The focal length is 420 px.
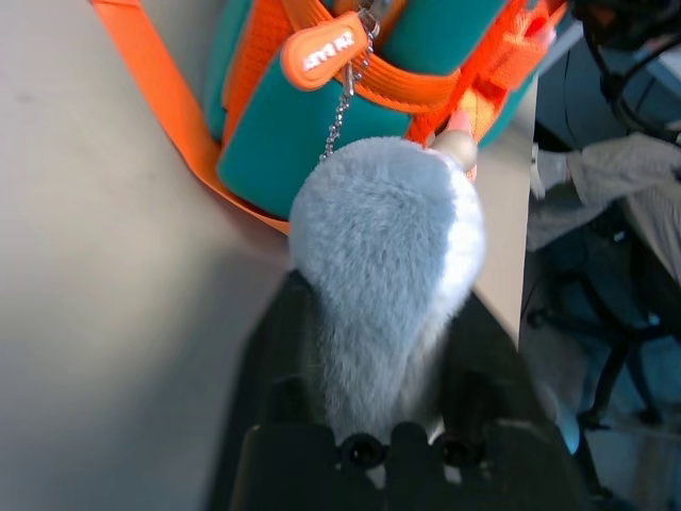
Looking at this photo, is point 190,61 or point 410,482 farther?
point 190,61

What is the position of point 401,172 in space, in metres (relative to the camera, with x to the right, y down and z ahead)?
(0.014, -0.021, 0.100)

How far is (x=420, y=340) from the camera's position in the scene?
0.296ft

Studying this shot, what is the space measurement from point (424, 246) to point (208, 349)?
0.11 m

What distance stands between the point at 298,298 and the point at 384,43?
0.324 feet

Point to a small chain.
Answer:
(337, 112)

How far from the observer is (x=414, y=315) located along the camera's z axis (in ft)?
0.30

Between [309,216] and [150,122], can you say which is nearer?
[309,216]

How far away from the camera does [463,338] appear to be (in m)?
0.09

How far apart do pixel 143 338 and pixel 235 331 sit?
1.46 inches

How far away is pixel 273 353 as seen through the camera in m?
0.08

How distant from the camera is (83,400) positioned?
143 mm

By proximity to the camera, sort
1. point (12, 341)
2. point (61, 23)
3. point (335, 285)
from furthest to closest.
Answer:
point (61, 23) > point (12, 341) > point (335, 285)

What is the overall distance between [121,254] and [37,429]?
6.8cm

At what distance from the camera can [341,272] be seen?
98 mm

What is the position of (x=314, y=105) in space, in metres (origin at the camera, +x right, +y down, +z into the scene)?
(-0.011, -0.057, 0.154)

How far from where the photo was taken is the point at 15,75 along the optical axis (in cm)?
18.0

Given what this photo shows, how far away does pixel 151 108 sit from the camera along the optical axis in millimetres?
208
